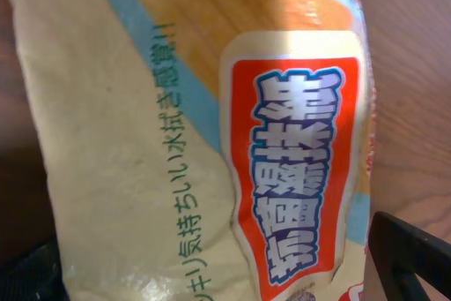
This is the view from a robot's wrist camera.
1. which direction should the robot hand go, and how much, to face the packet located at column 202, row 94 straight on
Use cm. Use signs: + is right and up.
(-0.4, 5.1)
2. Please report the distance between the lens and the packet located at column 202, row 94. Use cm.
7.7
